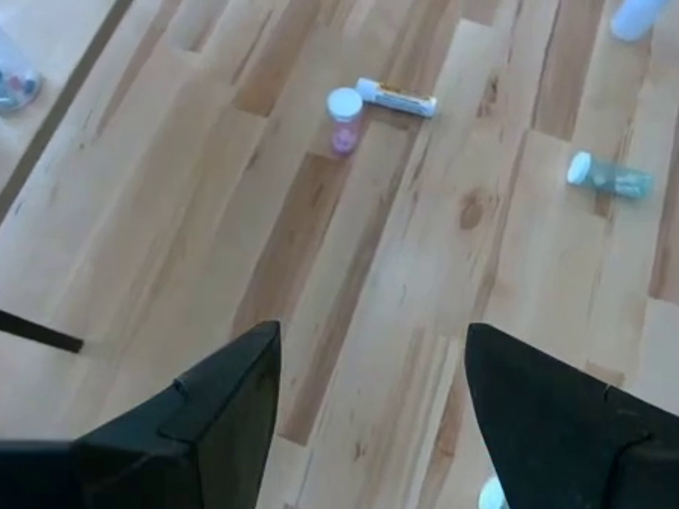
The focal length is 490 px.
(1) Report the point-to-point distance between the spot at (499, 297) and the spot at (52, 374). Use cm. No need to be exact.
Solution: About 35 centimetres
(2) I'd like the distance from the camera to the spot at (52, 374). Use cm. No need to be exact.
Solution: About 37 centimetres
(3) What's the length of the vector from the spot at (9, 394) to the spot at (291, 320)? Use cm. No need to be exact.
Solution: About 22 centimetres
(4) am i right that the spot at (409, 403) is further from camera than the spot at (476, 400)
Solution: Yes
